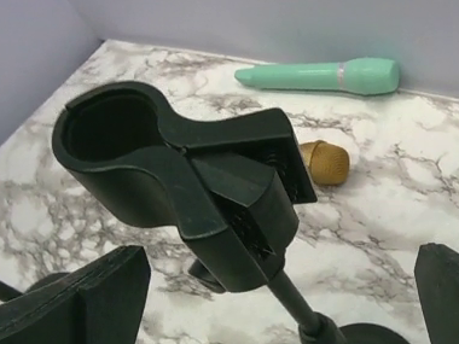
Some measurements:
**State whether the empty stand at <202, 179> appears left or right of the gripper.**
Left.

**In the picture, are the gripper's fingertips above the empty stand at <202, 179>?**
No.

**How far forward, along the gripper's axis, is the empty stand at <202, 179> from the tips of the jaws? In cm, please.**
1.7 centimeters.

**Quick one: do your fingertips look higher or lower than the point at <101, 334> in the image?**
Higher.

